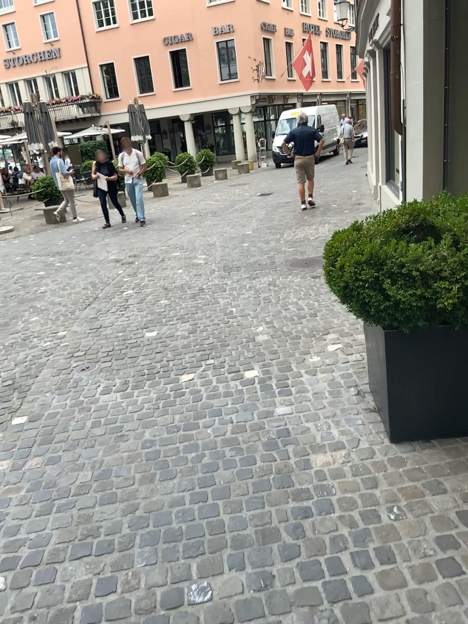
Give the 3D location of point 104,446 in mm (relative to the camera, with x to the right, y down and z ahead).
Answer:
(-725, 798, 2945)

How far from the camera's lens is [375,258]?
7.71 feet

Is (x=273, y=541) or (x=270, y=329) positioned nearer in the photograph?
(x=273, y=541)

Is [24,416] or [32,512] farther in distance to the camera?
[24,416]

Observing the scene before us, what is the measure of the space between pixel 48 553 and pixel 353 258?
184 centimetres

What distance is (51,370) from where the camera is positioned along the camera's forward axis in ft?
13.7

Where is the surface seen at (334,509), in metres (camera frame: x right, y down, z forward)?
(0.43, 0.87, 2.21)

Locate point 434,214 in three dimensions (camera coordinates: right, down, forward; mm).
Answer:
(950, -428, 2459)

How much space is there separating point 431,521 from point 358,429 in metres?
0.75

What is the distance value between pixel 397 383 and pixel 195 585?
1.26 meters

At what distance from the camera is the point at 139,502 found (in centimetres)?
243

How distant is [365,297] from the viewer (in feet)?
7.83

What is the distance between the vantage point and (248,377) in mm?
3574

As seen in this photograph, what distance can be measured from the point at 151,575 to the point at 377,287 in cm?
152

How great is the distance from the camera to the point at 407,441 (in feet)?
8.38

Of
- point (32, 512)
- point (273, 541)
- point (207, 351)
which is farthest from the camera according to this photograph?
point (207, 351)

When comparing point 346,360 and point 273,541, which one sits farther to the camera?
point 346,360

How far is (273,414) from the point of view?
306cm

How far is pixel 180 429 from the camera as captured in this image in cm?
303

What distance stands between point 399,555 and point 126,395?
7.05 feet

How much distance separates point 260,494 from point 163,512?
446 millimetres

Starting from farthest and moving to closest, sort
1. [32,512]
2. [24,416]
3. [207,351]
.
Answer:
1. [207,351]
2. [24,416]
3. [32,512]

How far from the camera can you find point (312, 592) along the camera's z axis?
71.7 inches
